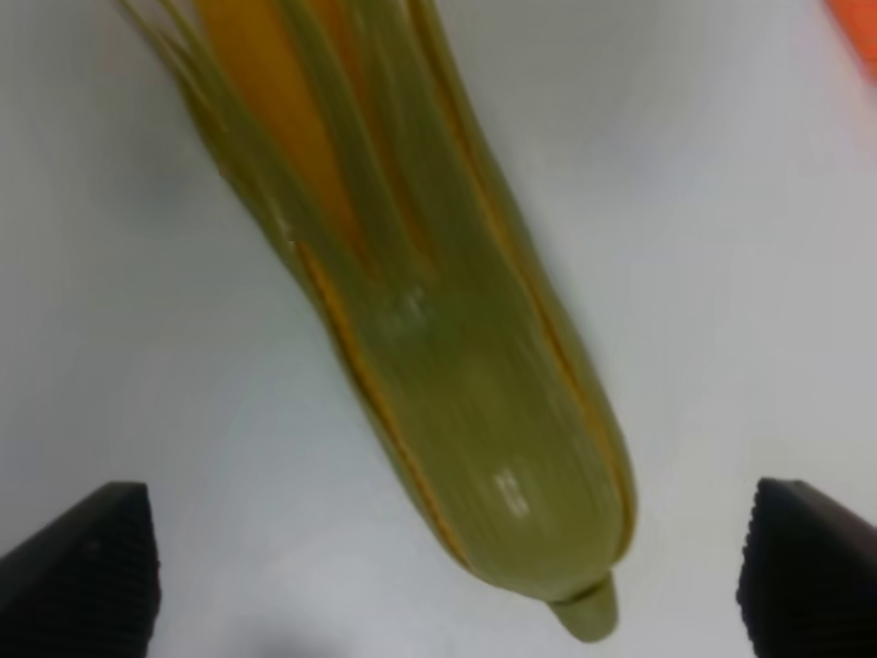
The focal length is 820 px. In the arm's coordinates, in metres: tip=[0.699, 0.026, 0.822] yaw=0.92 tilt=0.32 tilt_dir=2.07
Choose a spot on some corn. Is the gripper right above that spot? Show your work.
Corn: at (452, 357)
Spot straight below the gripper: (427, 465)
Offset right in the image: about 0.004 m
Offset up in the image: about 0.022 m
Image right, in the arm's axes = (cos(yaw), sin(yaw)) = (cos(0.92), sin(0.92)) = (0.606, 0.796)
Image up, in the arm's axes = (-sin(yaw), cos(yaw)) = (-0.796, 0.606)
Move = offset right * image right + offset up * image up = 0.004 * (0.606, 0.796) + 0.022 * (-0.796, 0.606) = (-0.015, 0.017) m
Goal = tip + move = (0.699, 0.026) + (-0.015, 0.017) = (0.684, 0.043) m
Distance to move = sqrt((-0.015)^2 + 0.017^2) = 0.023 m
Lined up (within 0.02 m)? 0.023 >= 0.02, so no
